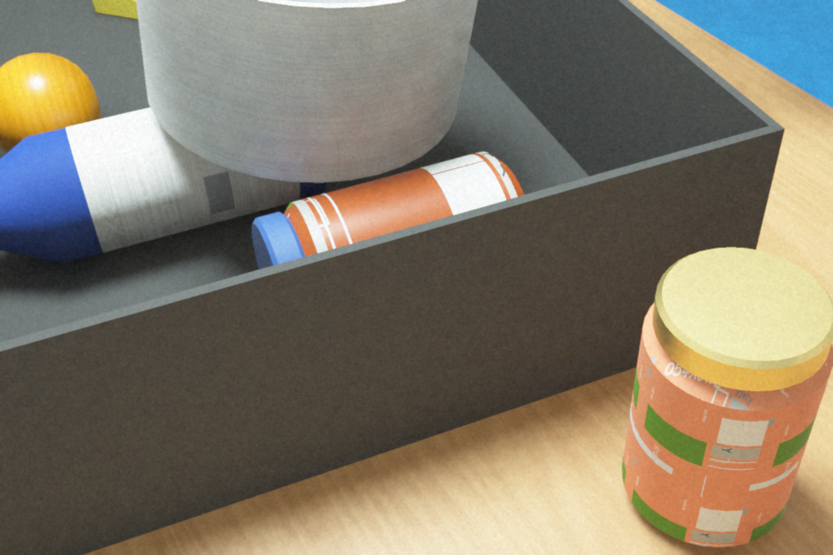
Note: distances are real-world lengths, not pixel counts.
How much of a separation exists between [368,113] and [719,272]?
0.180m

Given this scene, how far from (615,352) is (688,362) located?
0.396 feet

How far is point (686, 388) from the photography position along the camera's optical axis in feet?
1.209

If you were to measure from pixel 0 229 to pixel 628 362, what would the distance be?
0.317 metres

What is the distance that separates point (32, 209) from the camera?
20.34 inches

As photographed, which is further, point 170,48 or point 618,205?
point 170,48

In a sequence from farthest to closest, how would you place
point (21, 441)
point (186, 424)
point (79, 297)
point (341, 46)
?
point (79, 297), point (341, 46), point (186, 424), point (21, 441)

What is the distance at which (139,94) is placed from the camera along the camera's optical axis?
69.4 cm

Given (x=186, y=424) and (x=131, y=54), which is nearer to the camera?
(x=186, y=424)

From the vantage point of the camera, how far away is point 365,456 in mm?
462

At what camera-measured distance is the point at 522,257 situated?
421 mm

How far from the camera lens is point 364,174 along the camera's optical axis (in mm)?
506

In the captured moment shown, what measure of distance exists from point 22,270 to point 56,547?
192 millimetres

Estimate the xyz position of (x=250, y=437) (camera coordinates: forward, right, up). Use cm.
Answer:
(42.6, -6.8, -6.5)

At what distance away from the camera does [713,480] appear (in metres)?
0.389

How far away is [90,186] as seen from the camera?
1.709 ft

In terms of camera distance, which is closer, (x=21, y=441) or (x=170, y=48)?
(x=21, y=441)

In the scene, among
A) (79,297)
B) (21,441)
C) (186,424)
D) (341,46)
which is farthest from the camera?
(79,297)

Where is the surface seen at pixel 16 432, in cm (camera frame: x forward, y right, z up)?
(37.7, -14.4, -5.6)

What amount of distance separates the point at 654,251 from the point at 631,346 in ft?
0.185

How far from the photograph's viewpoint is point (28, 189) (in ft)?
1.692

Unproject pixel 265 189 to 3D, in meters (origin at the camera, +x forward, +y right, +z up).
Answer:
(0.554, -0.080, 0.047)

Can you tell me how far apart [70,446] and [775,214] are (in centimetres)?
39.2
